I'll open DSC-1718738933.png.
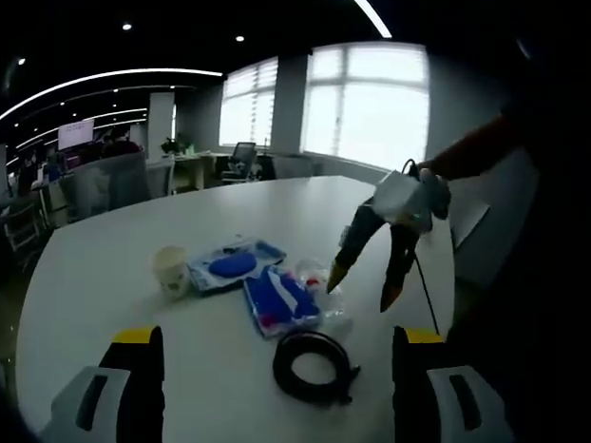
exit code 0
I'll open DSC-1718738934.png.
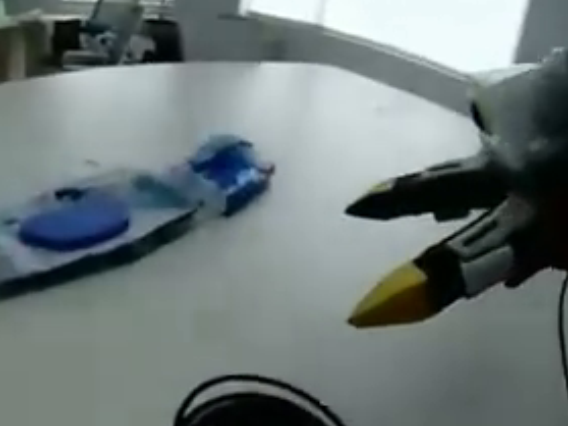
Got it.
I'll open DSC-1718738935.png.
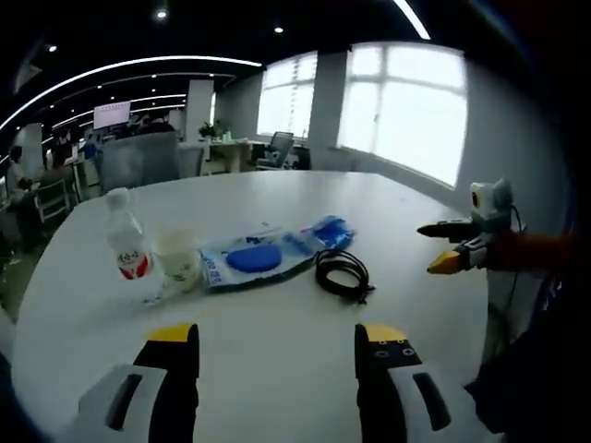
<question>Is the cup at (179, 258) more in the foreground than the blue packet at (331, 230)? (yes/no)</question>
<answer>yes</answer>
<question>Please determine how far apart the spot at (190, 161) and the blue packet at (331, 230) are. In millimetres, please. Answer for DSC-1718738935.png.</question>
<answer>about 1158 millimetres</answer>
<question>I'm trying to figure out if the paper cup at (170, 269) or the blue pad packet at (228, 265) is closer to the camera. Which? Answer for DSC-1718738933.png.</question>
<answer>the paper cup</answer>
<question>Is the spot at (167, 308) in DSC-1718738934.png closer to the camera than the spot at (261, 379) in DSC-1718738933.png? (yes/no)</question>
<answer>no</answer>
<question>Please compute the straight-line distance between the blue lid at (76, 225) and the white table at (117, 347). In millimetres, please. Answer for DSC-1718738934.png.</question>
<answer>about 137 millimetres</answer>
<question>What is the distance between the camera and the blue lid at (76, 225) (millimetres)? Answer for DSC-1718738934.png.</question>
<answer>about 348 millimetres</answer>
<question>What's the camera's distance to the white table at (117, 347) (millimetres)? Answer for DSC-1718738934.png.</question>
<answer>about 262 millimetres</answer>
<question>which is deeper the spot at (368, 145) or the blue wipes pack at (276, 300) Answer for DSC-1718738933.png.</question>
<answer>the spot at (368, 145)</answer>
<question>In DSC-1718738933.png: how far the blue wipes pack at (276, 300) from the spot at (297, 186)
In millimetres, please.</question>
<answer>about 919 millimetres</answer>
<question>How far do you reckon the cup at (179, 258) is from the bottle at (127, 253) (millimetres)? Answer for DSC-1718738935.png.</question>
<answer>about 77 millimetres</answer>
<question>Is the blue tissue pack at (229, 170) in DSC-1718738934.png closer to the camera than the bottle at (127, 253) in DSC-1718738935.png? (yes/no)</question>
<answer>no</answer>
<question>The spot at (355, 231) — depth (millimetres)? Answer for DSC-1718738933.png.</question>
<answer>about 259 millimetres</answer>
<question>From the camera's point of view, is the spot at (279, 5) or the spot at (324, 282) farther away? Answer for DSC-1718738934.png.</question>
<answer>the spot at (279, 5)</answer>
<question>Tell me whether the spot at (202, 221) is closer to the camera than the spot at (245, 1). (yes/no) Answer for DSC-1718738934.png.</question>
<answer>yes</answer>
